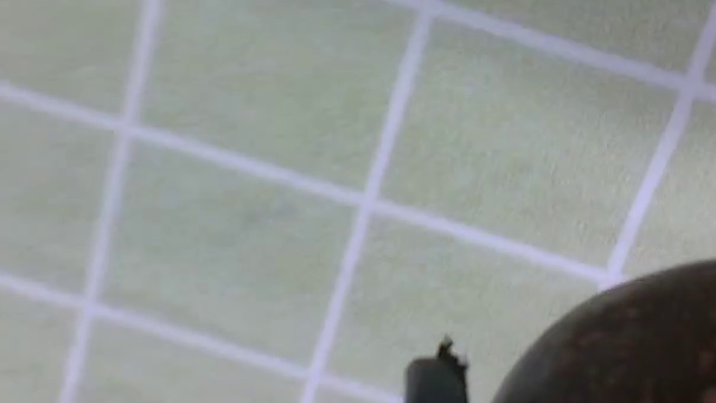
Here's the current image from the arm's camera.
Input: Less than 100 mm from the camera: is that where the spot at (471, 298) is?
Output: nope
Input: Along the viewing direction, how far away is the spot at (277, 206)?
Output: 208 mm
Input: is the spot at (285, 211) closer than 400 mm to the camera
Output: yep
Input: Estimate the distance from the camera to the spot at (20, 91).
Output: 205 mm
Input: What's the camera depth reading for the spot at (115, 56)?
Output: 201 mm
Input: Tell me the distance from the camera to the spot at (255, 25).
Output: 196 mm
